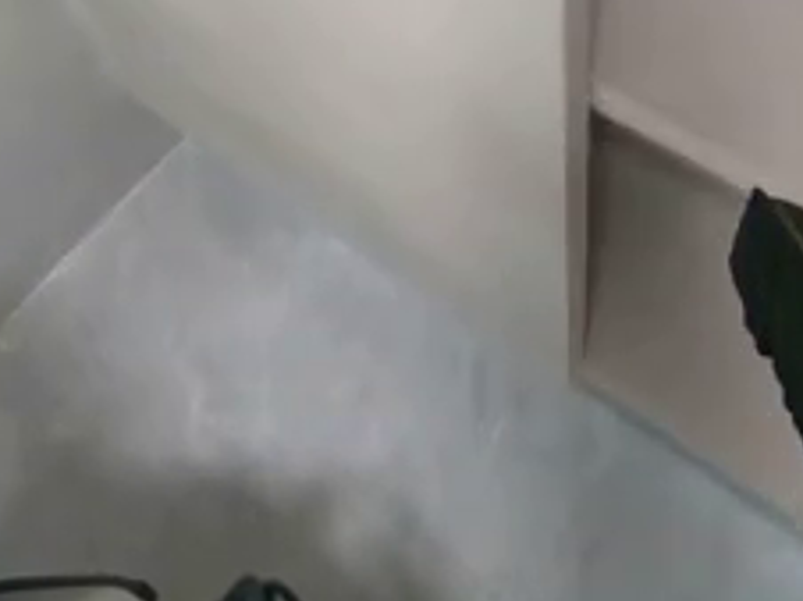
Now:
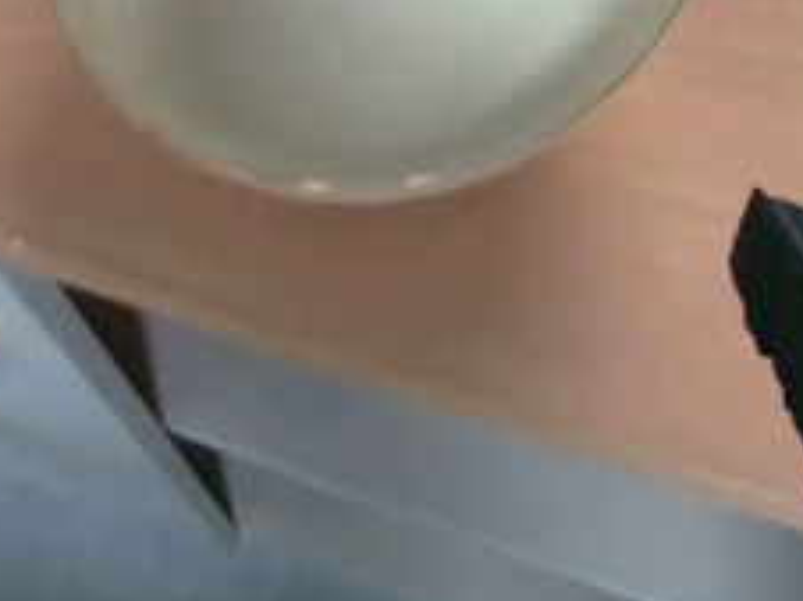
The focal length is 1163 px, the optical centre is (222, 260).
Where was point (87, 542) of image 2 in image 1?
[395, 362]
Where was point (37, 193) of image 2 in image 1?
out of view
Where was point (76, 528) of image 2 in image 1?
[388, 345]
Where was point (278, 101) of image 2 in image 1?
out of view
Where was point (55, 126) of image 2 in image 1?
out of view
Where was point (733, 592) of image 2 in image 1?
out of view
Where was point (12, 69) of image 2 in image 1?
out of view
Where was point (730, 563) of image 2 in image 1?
out of view
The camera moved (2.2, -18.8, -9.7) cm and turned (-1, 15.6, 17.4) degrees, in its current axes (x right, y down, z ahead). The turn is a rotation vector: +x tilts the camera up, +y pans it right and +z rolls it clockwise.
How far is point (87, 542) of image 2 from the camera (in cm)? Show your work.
Match in image 1: (395, 362)
Lens distortion: small
Without the rotation = (395, 362) rotated by (1, -15.6, -17.4) degrees = (101, 333)
Disparity in y = 333 - 542 = -209 px
Pixels from centre = 333 - 260 = 73 px
Depth = (focal length × move down - pixels from centre × move ahead) / disparity = (1163 × (-18.8) - 73 × (-9.7)) / (-209) = (-21864.4 - (-708.1)) / (-209) = -21156.3 / (-209) = 101.2 cm
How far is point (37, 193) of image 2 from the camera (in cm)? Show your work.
Match in image 1: out of view, so can't triangulate
Estimated depth ≈ 28.6 cm
